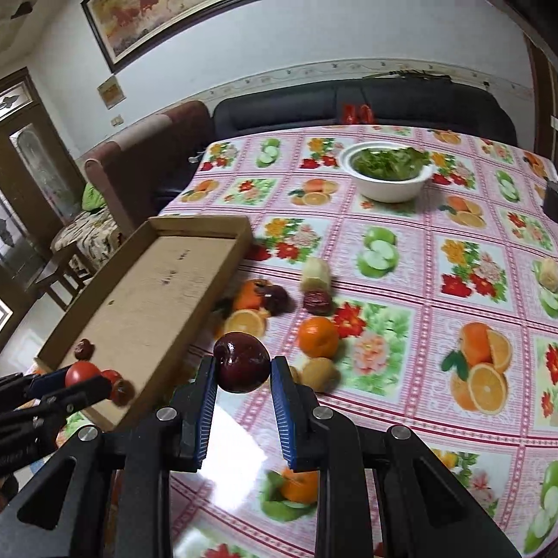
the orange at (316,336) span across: 3.5 cm
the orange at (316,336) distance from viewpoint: 20.3 cm
